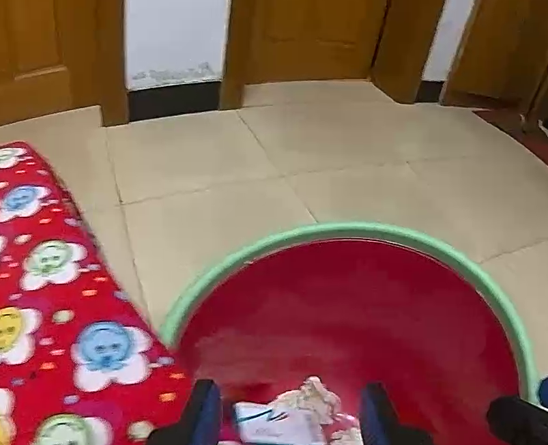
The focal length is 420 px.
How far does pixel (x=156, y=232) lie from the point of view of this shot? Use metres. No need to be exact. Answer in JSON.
{"result_m": 1.1}

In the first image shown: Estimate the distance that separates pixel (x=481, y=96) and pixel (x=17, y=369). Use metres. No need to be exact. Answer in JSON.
{"result_m": 2.4}

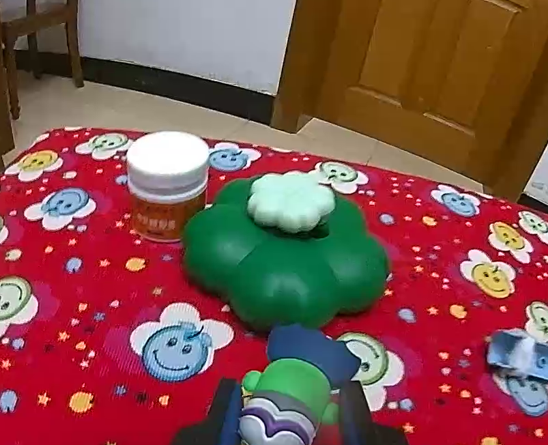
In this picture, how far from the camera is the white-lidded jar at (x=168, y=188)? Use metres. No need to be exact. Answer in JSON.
{"result_m": 0.2}

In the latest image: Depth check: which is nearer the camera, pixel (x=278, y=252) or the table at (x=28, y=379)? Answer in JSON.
{"result": "table at (x=28, y=379)"}

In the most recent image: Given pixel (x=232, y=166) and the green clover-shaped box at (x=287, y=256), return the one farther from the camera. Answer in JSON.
{"result": "pixel (x=232, y=166)"}

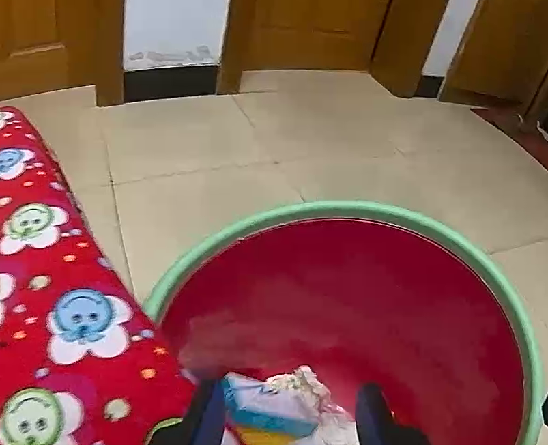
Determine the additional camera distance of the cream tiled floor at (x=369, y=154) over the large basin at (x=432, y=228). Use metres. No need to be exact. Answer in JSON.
{"result_m": 1.2}

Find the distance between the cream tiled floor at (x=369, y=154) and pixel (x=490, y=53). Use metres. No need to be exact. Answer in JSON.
{"result_m": 1.1}

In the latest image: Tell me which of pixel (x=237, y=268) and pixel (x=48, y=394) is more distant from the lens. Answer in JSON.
{"result": "pixel (x=237, y=268)"}

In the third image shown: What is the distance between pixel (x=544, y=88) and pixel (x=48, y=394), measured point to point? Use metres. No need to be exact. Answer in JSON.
{"result_m": 2.7}

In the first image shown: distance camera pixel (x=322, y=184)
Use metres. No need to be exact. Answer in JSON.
{"result_m": 1.3}

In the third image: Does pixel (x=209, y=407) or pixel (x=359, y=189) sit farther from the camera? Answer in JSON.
{"result": "pixel (x=359, y=189)"}

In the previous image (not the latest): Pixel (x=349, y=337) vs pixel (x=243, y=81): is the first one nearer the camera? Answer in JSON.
{"result": true}

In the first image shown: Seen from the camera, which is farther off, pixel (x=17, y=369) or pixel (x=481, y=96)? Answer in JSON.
{"result": "pixel (x=481, y=96)"}

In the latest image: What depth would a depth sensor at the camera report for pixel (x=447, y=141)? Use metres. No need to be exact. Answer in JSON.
{"result_m": 1.7}

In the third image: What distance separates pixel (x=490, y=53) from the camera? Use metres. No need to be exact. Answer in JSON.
{"result_m": 1.9}

